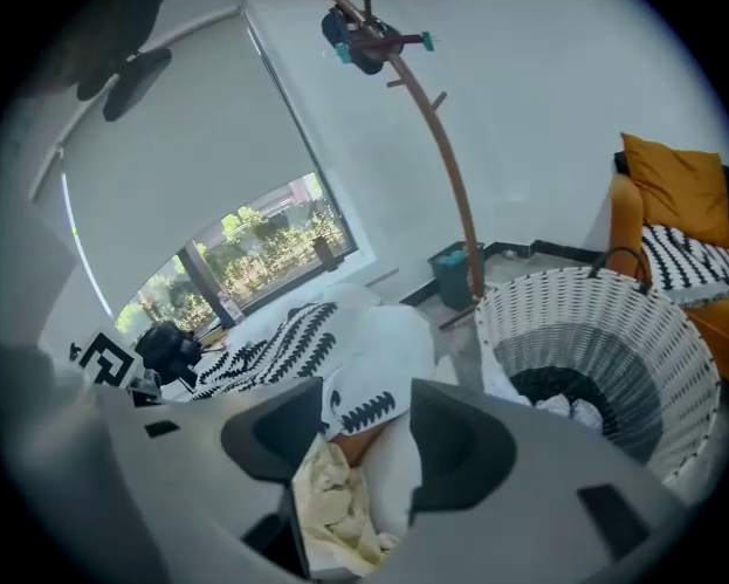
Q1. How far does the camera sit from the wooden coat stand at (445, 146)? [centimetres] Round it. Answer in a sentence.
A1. The z-distance from the camera to the wooden coat stand at (445, 146) is 34 centimetres.

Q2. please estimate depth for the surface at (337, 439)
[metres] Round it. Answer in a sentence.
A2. Along the camera's viewing axis, the surface at (337, 439) is 0.28 metres out.

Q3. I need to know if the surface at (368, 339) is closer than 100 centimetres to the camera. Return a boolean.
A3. true

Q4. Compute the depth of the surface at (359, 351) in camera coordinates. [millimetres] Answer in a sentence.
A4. Looking through the camera, the surface at (359, 351) is about 421 millimetres away.

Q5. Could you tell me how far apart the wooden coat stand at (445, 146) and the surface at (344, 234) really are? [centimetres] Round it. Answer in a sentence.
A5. The distance separating the wooden coat stand at (445, 146) and the surface at (344, 234) is roughly 77 centimetres.

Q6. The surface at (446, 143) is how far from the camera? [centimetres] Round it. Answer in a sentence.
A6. Along the camera's viewing axis, the surface at (446, 143) is 34 centimetres out.

